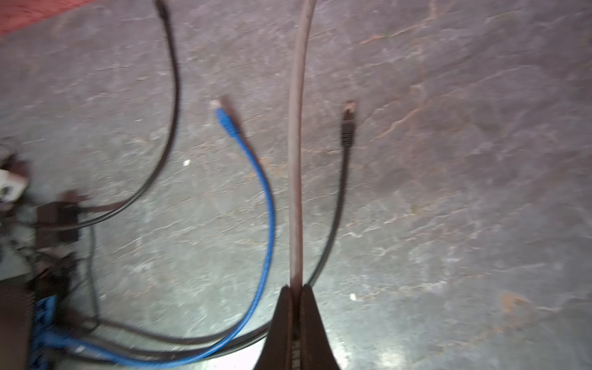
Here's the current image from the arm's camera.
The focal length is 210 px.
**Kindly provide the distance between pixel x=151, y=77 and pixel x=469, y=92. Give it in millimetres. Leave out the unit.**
386

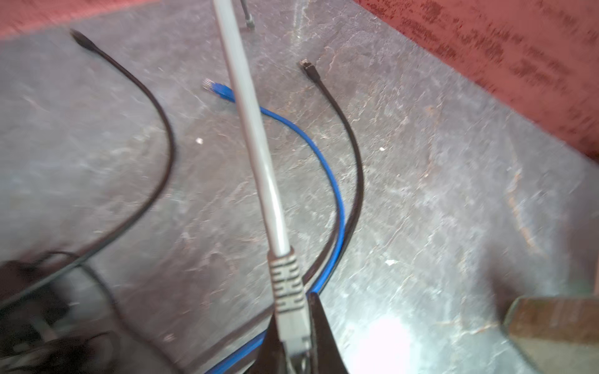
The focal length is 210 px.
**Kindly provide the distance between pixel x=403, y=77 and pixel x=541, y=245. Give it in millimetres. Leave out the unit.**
292

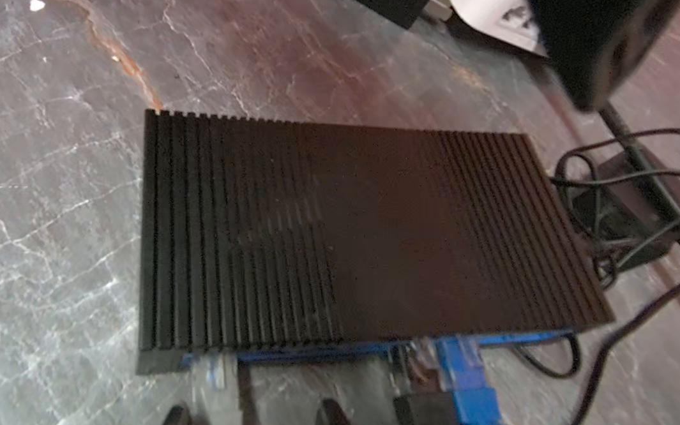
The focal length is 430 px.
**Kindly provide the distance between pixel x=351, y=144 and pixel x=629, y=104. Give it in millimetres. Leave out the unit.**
246

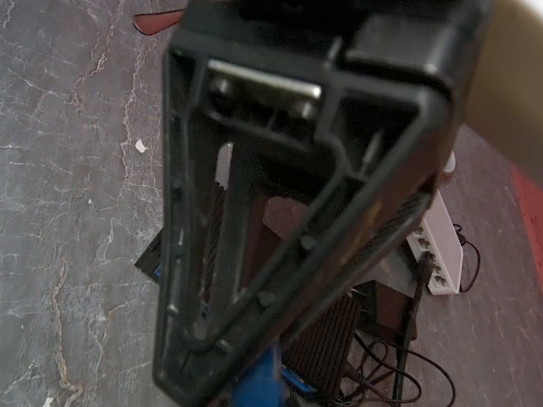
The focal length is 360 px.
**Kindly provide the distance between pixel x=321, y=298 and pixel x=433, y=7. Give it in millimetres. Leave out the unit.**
67

